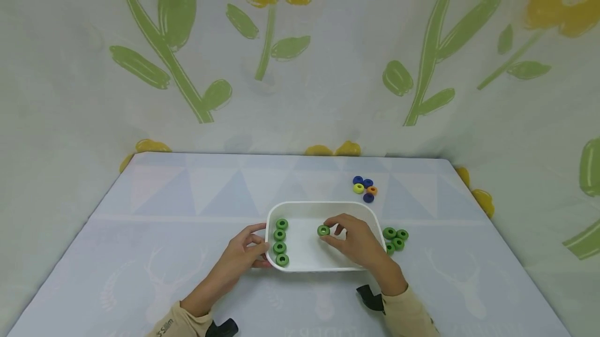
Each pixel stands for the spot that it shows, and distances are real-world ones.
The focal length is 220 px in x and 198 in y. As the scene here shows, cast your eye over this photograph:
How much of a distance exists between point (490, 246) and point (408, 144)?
0.366 meters

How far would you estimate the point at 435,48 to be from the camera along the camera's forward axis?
19.52 inches

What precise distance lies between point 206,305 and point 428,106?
2.346 feet

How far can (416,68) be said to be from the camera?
0.524 m

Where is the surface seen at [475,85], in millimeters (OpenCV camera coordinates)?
(460, -241, 581)

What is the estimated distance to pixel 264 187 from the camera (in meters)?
0.603

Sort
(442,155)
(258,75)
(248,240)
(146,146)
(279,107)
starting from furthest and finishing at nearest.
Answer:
1. (442,155)
2. (146,146)
3. (279,107)
4. (258,75)
5. (248,240)

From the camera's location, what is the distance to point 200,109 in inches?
22.87

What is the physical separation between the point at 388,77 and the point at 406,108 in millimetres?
131

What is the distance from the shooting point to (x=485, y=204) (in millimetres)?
606

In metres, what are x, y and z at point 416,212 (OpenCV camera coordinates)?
(0.300, 0.131, 0.576)

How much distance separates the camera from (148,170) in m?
0.612

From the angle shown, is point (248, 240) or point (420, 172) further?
point (420, 172)

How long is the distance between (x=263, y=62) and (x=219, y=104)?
170 mm

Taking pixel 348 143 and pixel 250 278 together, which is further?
pixel 348 143

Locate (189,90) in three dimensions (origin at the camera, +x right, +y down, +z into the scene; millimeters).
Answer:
(-274, -211, 537)

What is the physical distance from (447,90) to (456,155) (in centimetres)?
23.9

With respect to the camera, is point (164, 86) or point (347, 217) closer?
point (347, 217)

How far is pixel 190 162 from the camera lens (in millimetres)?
645

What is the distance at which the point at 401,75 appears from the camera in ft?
1.765

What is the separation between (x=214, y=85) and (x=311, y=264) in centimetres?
51.0

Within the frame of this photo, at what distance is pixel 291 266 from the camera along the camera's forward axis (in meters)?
0.458

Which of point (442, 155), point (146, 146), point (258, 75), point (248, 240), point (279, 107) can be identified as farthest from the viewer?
point (442, 155)
